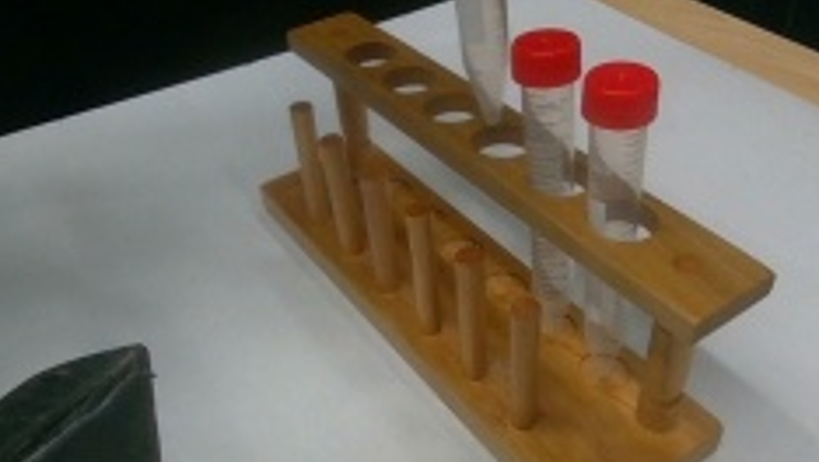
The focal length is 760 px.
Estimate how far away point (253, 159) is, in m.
0.430
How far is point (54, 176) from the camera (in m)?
0.425
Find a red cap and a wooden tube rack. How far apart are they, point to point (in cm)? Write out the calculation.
Red cap: pixel (617, 99), depth ≈ 20.5 cm
Wooden tube rack: pixel (617, 432), depth ≈ 26.8 cm
Gap across the image ≈ 9.9 cm
Depth gap = 26.8 - 20.5 = 6.3 cm
Straight-line distance = √(gap across the image² + depth gap²) = √(9.9² + 6.3²) = 11.7 cm
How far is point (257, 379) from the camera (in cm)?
31.2
